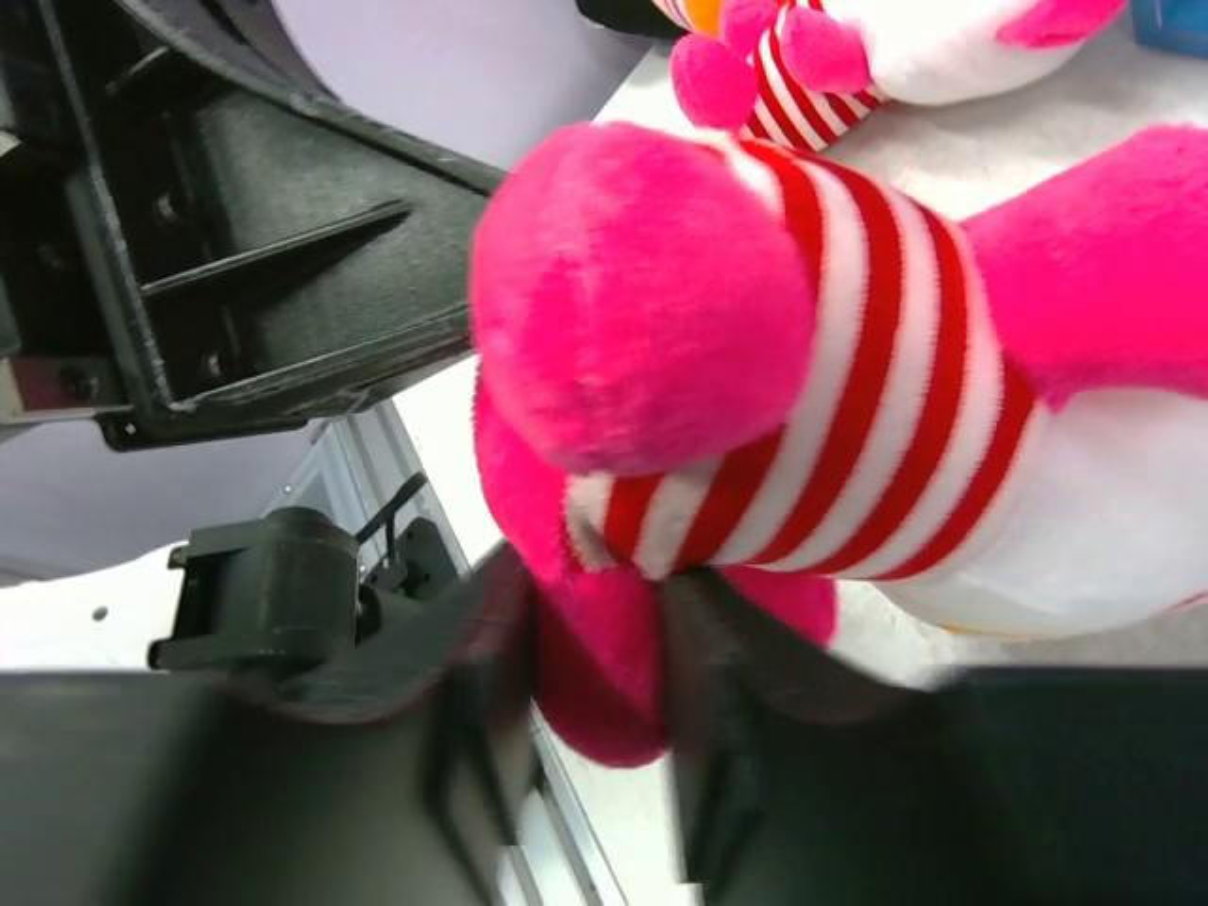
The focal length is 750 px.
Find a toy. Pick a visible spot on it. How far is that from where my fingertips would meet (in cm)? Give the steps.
Where the fingertips would meet: pixel (585, 544), depth: about 14.9 cm
Toy: pixel (795, 70), depth: about 32.9 cm
Ahead = object depth - fingertip depth = 32.9 - 14.9 = 18.0 cm
Right of the fingertips: about 9.0 cm
Down from the fingertips: about -18.8 cm
Total distance = sqrt(ahead^2 + right^2 + down^2) = sqrt(18.0^2 + 9.0^2 + (-18.8)^2) = 27.5 cm
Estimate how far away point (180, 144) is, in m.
0.137
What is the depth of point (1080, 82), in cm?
31.4
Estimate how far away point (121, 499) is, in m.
0.592
